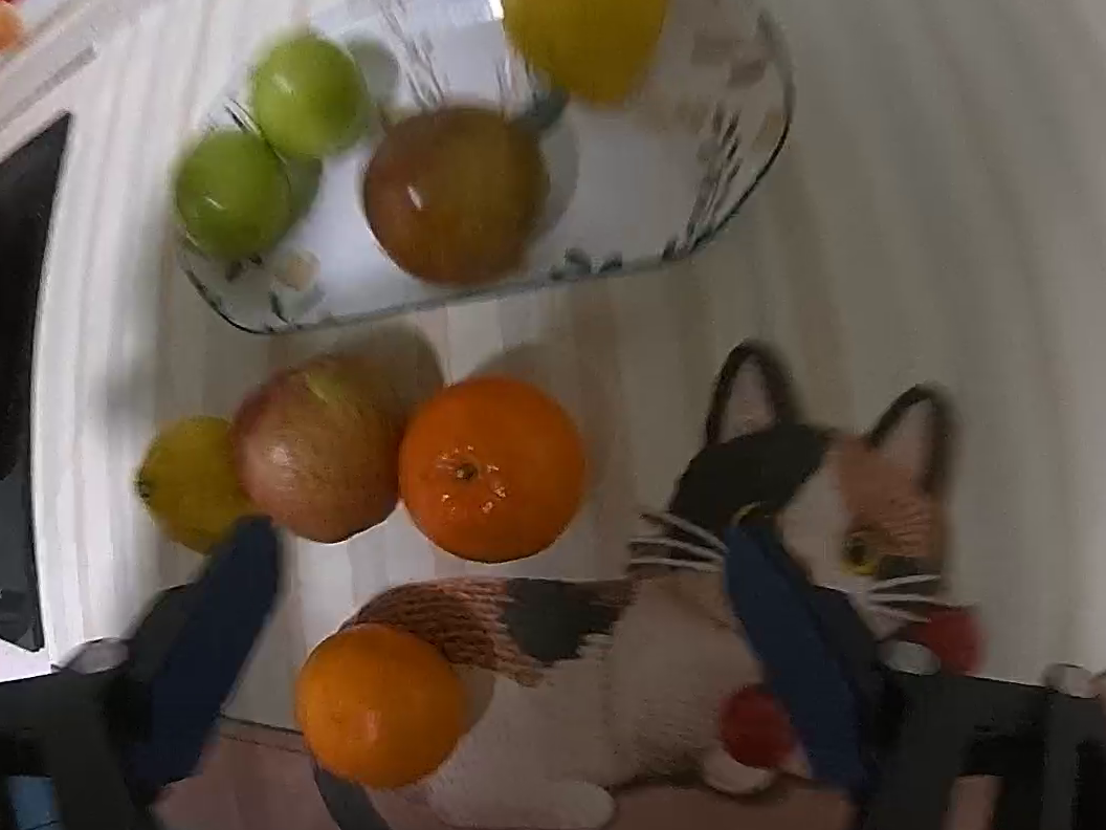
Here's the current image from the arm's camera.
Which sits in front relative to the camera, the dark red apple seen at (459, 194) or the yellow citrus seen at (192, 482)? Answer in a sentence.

Of the yellow citrus seen at (192, 482) and the dark red apple seen at (459, 194), the one nearer the lens is the dark red apple.

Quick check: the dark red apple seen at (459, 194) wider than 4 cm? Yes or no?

yes

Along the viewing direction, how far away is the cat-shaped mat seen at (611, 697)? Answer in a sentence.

Along the camera's viewing axis, the cat-shaped mat seen at (611, 697) is 21.1 cm out.

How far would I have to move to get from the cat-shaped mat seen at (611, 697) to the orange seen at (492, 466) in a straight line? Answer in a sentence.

The distance from the cat-shaped mat seen at (611, 697) to the orange seen at (492, 466) is 10.3 cm.

